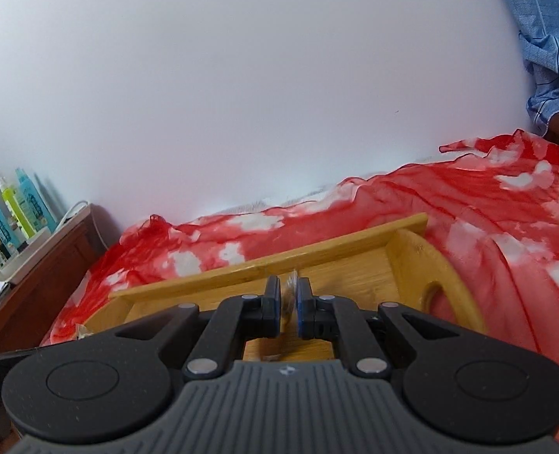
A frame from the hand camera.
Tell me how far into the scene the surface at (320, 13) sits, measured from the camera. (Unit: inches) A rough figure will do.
~14 in
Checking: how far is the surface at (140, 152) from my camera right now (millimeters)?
~533 mm
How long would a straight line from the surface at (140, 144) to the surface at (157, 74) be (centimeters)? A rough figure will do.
~15 cm
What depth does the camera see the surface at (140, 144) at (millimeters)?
~524 mm
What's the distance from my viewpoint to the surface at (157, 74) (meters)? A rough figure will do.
~0.44 m
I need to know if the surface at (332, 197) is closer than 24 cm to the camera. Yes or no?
no
